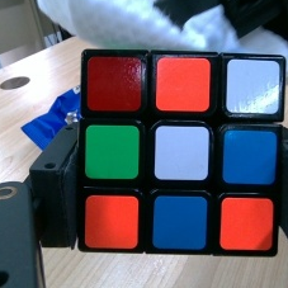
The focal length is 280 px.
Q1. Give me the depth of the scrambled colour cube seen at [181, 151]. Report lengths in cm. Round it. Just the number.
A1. 8

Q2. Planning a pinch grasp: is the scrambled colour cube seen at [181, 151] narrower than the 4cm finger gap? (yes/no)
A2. No.

